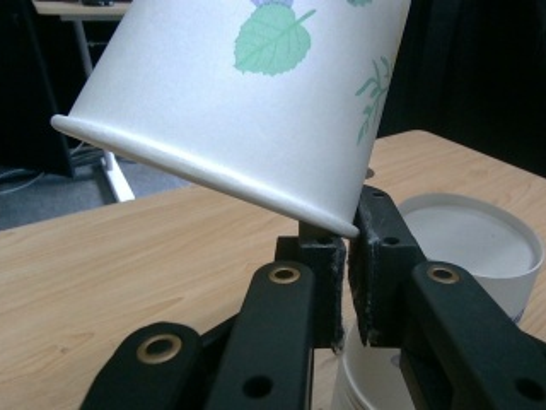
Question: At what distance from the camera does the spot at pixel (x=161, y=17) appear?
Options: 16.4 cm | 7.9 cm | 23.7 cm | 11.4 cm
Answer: 7.9 cm

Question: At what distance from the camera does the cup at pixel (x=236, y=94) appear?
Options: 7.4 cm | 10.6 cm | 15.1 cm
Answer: 7.4 cm

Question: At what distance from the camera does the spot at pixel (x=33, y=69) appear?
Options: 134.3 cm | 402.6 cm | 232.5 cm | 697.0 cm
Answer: 134.3 cm

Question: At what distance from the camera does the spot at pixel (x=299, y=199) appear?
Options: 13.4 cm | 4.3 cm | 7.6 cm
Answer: 7.6 cm

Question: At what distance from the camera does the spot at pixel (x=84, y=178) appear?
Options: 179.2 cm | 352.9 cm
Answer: 179.2 cm

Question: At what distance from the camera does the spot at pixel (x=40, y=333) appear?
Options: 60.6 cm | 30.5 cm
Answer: 30.5 cm

